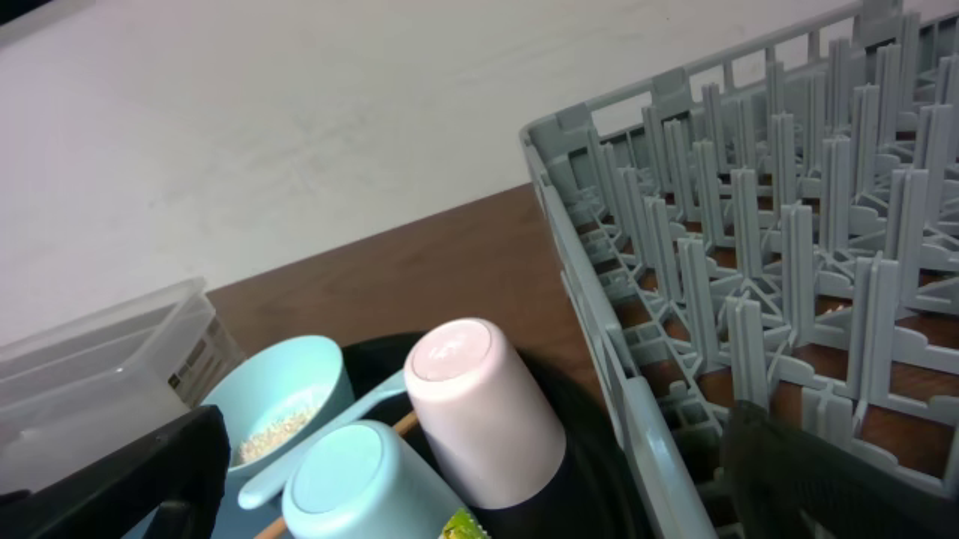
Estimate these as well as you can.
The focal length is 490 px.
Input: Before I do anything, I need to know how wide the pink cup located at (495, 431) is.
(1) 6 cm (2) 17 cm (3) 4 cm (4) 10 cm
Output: 1
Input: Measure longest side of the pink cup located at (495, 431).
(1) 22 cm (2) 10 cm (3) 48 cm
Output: 2
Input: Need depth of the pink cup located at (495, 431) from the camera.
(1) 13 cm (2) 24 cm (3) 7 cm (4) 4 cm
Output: 2
